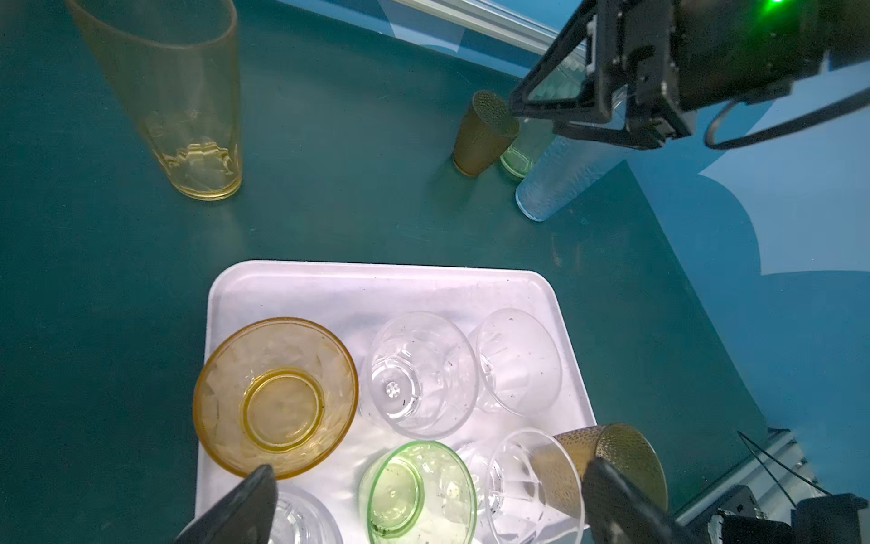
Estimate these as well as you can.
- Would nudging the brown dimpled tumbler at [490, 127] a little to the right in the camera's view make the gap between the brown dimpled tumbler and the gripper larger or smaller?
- larger
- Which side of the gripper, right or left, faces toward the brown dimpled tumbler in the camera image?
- right
